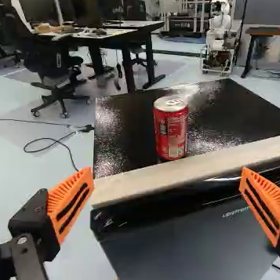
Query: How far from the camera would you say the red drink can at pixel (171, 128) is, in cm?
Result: around 30.0 cm
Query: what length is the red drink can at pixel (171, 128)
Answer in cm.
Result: around 11.5 cm
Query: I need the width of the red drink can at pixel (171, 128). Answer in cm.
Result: around 5.3 cm
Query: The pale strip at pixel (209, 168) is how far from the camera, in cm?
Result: around 32.2 cm
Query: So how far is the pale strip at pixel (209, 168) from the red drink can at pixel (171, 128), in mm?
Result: around 99 mm
